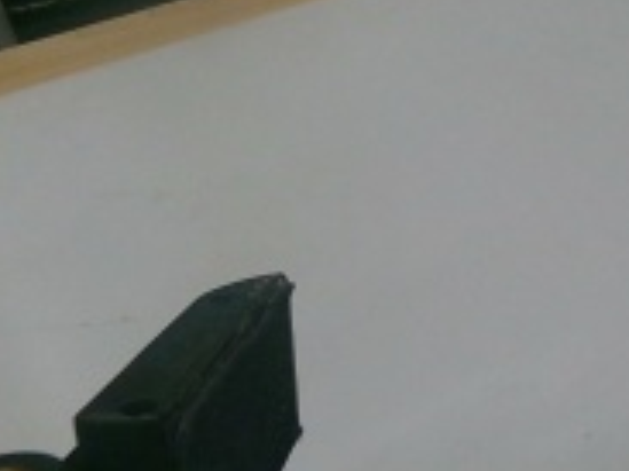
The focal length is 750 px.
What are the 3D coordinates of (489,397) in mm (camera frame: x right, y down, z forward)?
(57, 53, 235)

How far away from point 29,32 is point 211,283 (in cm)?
161.7

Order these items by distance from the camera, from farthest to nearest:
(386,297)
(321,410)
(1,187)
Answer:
(1,187), (386,297), (321,410)

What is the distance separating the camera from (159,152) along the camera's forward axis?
1.174ft

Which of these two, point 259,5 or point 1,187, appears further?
point 259,5

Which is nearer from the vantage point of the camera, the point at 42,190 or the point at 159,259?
the point at 159,259

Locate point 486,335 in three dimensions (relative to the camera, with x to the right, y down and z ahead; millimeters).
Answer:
(60, 35, 254)

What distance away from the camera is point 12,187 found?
0.351 m

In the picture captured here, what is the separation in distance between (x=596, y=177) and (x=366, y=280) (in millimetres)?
114

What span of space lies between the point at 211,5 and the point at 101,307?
0.880ft

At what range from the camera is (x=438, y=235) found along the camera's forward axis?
0.966 ft

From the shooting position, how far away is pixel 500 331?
0.255 m

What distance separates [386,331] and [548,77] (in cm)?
18.5

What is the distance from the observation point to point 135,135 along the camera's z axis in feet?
1.216

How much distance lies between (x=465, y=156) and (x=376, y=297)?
0.304 ft

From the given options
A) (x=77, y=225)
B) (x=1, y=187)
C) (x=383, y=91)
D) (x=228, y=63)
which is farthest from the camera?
(x=228, y=63)

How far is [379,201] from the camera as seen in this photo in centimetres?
31.6

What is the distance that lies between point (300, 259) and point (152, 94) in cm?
14.7

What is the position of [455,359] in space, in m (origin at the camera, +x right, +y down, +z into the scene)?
(0.048, 0.042, 0.248)

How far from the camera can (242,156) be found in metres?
0.350

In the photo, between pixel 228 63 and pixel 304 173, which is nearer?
pixel 304 173

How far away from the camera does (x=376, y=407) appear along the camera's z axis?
0.785ft

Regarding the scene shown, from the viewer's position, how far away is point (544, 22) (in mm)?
415
